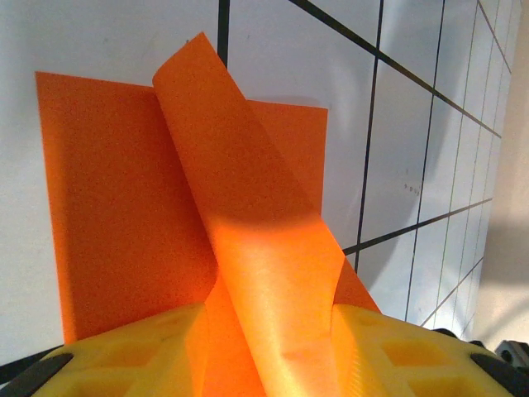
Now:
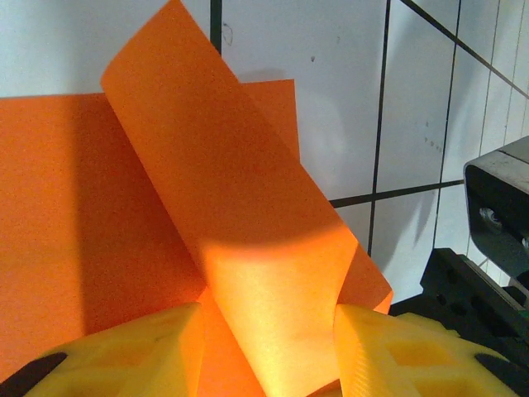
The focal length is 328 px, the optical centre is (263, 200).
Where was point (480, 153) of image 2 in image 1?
[452, 191]
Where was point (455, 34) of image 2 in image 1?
[432, 86]
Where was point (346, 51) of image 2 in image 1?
[337, 112]
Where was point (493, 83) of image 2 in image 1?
[464, 126]
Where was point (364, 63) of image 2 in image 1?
[353, 121]
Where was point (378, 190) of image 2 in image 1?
[362, 240]
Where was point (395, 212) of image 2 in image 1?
[376, 257]
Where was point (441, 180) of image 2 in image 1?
[418, 221]
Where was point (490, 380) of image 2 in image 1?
on the gripper
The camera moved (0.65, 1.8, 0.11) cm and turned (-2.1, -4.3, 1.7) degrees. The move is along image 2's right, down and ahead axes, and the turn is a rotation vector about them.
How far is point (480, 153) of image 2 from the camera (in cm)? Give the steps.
Same point in image 1: (452, 191)
Lens distortion: small
Without the rotation = (452, 191) rotated by (2.1, 4.3, -1.7) degrees = (486, 172)
Shift in y = 172 - 153 = 19 px
Pixels from centre = 172 - 200 = -28 px
Depth = (focal length · move down - pixels from centre · move ahead) / shift = (328 · 1.8 - (-28) · 0.11) / 19 = (590.4 - (-3.08)) / 19 = 593.48 / 19 = 31.2 cm
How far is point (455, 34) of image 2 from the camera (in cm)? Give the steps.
Same point in image 1: (432, 86)
Lens distortion: small
Without the rotation = (432, 86) rotated by (2.1, 4.3, -1.7) degrees = (463, 61)
Shift in y = 61 - 34 = 27 px
Pixels from centre = 61 - 200 = -139 px
Depth = (focal length · move down - pixels from centre · move ahead) / shift = (328 · 1.8 - (-139) · 0.11) / 27 = (590.4 - (-15.29)) / 27 = 605.69 / 27 = 22.4 cm
